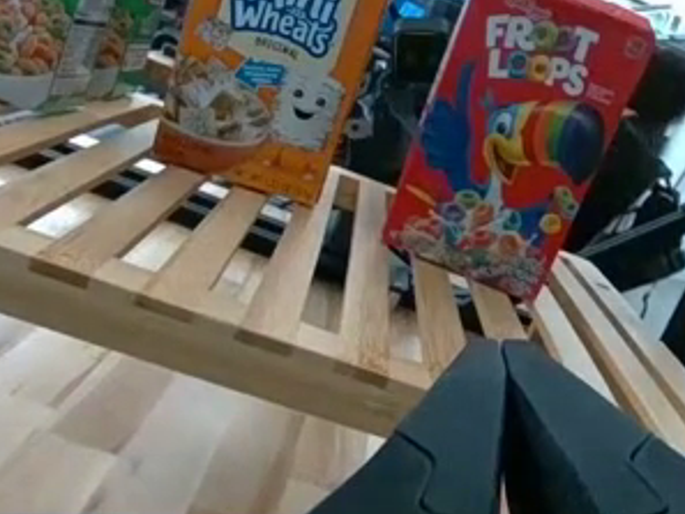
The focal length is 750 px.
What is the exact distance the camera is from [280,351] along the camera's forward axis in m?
0.212

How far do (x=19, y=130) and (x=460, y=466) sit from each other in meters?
0.276

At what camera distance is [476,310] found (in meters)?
0.294

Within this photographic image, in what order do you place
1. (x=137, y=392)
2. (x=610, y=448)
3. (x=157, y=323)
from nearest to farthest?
1. (x=610, y=448)
2. (x=157, y=323)
3. (x=137, y=392)

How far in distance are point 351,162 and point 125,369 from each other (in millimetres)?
239

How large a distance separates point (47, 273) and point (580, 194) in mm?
202

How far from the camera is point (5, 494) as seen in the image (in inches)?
14.42

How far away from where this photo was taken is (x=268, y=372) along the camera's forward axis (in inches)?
8.42

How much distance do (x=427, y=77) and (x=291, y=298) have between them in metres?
0.392

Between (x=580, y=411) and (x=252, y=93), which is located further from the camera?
(x=252, y=93)

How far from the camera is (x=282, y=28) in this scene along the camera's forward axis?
1.010 feet

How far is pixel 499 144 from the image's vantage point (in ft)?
0.981

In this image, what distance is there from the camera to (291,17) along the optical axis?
1.007ft

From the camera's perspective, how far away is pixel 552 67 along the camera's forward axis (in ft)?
0.943

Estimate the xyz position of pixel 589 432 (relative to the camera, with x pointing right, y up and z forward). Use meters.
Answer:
(0.025, -0.018, 0.073)

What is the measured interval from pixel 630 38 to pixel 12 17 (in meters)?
0.240

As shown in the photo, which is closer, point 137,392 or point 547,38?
point 547,38

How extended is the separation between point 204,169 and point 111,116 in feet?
0.222

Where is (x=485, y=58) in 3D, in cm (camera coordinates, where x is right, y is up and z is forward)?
(5.7, 7.9, 29.0)

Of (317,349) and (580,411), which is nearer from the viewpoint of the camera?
(580,411)

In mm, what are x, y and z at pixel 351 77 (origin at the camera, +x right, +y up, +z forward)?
(5, 76, 315)

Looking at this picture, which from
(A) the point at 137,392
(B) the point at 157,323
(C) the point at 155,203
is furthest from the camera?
(A) the point at 137,392

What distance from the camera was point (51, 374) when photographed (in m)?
0.466
